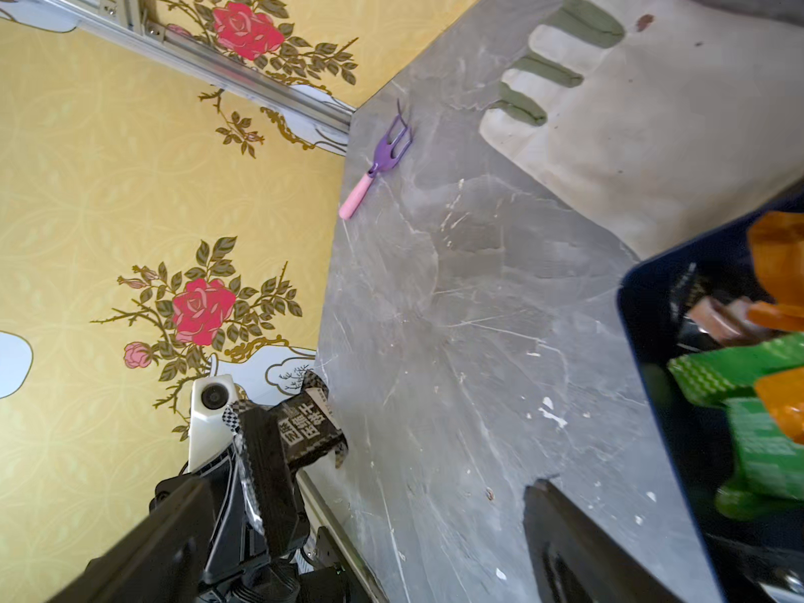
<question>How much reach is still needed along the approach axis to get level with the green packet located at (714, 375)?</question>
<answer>8.3 cm</answer>
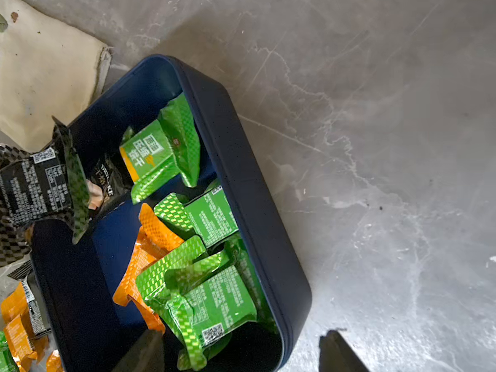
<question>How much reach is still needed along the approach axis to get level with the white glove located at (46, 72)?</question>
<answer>25.3 cm</answer>
